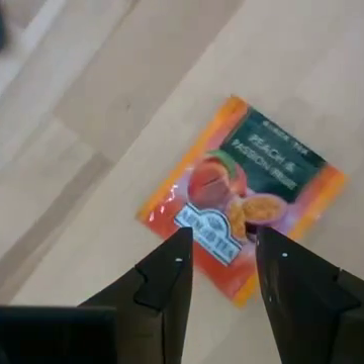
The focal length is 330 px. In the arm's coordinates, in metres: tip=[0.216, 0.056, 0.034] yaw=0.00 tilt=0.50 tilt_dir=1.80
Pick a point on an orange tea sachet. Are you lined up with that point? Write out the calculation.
Orange tea sachet: at (242, 197)
Where the gripper would land: (217, 239)
Error right in the picture ≈ 0.011 m
Error up in the picture ≈ 0.018 m
Picture right, in the arm's axes = (cos(yaw), sin(yaw)) = (cos(0.00), sin(0.00)) = (1.000, 0.000)
Picture up, in the arm's axes = (-sin(yaw), cos(yaw)) = (0.000, 1.000)
Move = error right × picture right + error up × picture up = 0.011 × (1.000, 0.000) + 0.018 × (0.000, 1.000) = (0.011, 0.018) m
Target = tip + move = (0.216, 0.056) + (0.011, 0.018) = (0.227, 0.074) m
Distance to move = √(0.011² + 0.018²) = 0.021 m
Lined up (within 0.02 m)? 0.021 ≥ 0.02, so no
